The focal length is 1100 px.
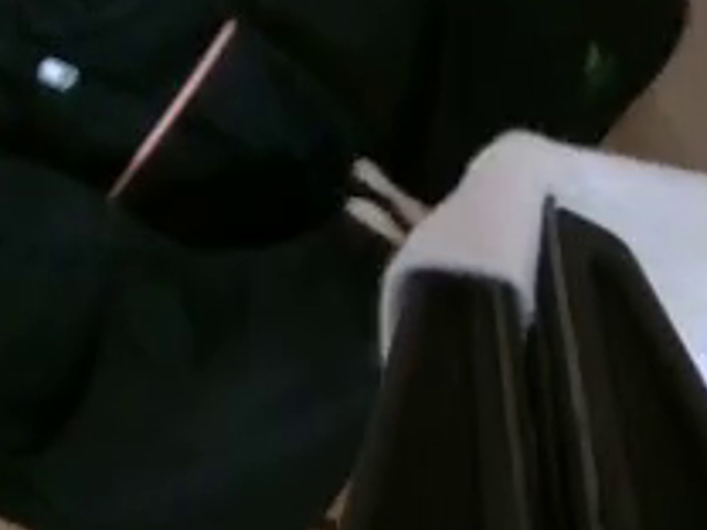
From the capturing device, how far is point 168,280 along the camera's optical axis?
557 millimetres

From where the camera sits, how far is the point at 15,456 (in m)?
0.575

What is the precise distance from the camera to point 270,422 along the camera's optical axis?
657 millimetres

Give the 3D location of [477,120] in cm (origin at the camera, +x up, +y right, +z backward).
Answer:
(8.9, 7.4, -68.1)

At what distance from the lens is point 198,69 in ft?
1.872

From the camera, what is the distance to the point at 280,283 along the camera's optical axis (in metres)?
0.584

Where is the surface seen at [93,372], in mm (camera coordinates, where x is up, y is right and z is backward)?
(-53, -131, -567)

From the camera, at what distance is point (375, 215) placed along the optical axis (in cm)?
60.0

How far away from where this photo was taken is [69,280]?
54.3 cm

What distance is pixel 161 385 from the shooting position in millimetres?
581

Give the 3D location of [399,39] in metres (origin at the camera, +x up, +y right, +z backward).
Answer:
(0.121, 0.023, -0.599)

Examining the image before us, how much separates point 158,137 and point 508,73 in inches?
9.06

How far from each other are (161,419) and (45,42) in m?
0.200

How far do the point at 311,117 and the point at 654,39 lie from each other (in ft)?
1.012

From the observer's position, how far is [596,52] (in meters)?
0.724

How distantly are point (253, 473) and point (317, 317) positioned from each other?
132mm
